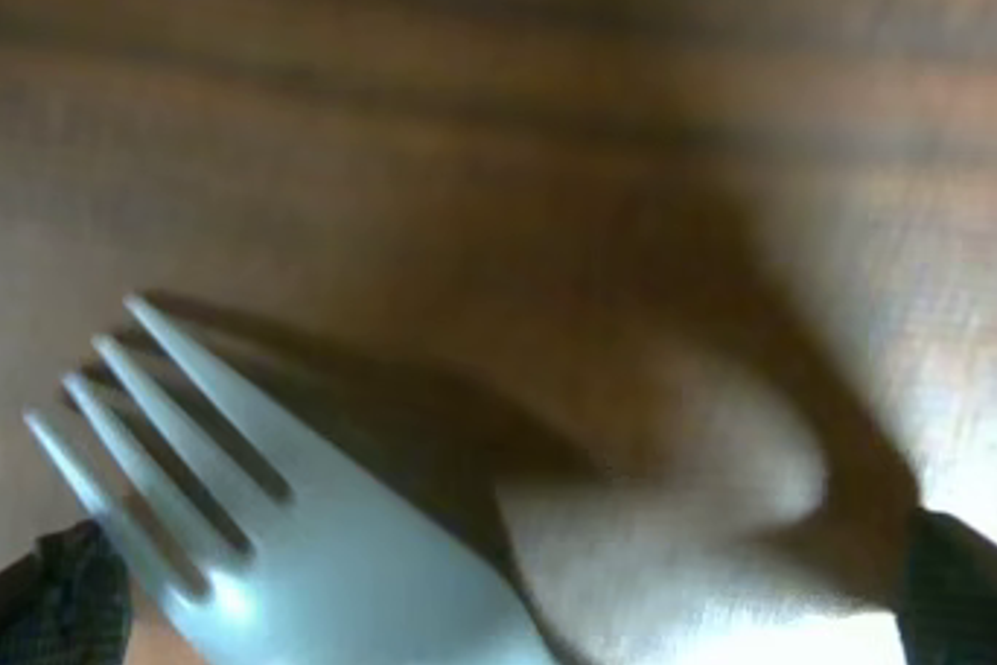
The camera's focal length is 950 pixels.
Query: Side of the white plastic fork with respect to the end effector: left or right?
Result: left
Query: Need depth of the white plastic fork from the camera. (Unit: cm)
Result: 9.8 centimetres
Query: In the gripper frame, how far must I translate up or down so I'm aligned with the white plastic fork (cm)?
Result: 0.8 centimetres down
